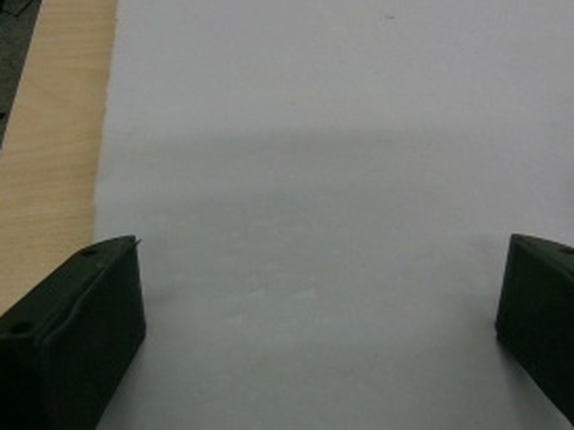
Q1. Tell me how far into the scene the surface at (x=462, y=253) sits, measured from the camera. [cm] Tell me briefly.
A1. 11.2 centimeters or so.

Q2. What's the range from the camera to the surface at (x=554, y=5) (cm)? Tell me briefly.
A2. Estimated at 16.1 centimeters.

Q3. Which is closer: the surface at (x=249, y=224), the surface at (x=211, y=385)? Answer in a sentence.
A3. The surface at (x=211, y=385) is closer to the camera.

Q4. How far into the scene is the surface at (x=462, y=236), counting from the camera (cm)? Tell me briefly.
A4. Close to 11.4 centimeters.

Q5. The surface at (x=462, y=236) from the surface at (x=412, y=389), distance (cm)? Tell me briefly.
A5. Roughly 4.1 centimeters.

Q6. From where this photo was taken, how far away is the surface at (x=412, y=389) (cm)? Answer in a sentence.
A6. I'd say 9.6 centimeters.

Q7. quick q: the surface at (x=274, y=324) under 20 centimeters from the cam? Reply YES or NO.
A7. YES

